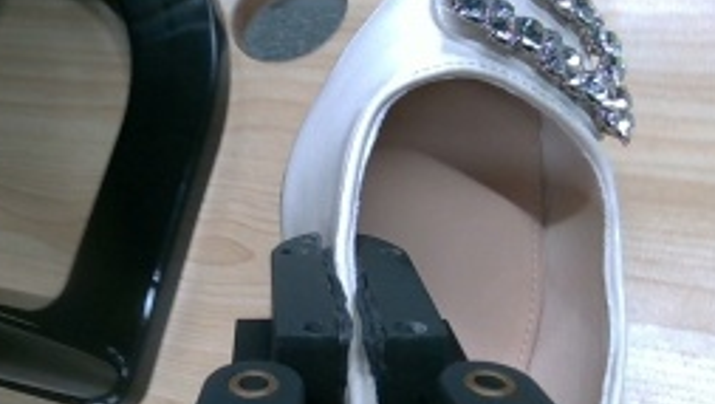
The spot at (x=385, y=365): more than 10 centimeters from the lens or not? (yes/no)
No
